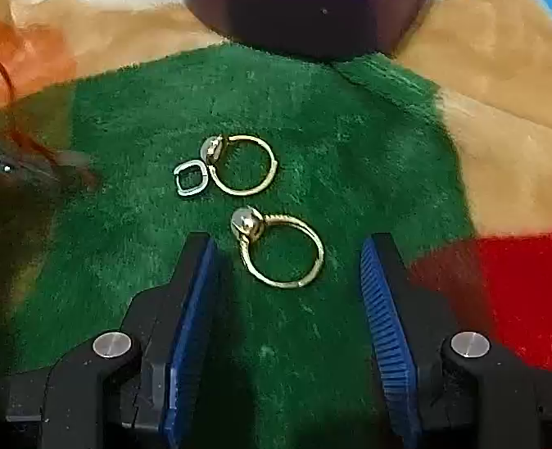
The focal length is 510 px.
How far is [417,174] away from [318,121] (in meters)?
0.033

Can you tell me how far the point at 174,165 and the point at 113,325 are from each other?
0.162 ft

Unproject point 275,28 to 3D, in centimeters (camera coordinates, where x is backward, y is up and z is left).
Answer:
(-14.5, 5.9, 0.0)

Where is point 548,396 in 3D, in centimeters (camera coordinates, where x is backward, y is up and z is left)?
(-7.3, -3.1, -4.4)

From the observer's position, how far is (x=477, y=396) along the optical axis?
7.1 cm

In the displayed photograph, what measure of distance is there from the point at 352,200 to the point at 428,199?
19 millimetres

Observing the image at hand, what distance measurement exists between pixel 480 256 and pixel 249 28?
0.325 feet

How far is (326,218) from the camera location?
0.127 meters

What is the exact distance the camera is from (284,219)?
128 mm

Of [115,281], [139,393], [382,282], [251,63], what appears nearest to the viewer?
[139,393]

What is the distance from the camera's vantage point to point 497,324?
10.4 cm

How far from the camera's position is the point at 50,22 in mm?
181

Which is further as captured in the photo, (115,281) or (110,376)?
(115,281)

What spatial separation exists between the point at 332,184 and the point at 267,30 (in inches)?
2.16

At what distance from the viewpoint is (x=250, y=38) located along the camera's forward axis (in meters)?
0.156

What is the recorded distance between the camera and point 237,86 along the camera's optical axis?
0.152 m

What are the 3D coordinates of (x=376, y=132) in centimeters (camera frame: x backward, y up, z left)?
(-13.4, 2.5, -2.7)

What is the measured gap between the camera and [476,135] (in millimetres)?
121

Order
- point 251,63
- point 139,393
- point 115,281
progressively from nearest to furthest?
point 139,393, point 115,281, point 251,63

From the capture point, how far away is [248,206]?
0.435 feet

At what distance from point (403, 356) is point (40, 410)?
0.196ft

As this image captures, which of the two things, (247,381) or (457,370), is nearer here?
(457,370)

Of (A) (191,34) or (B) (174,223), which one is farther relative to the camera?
(A) (191,34)
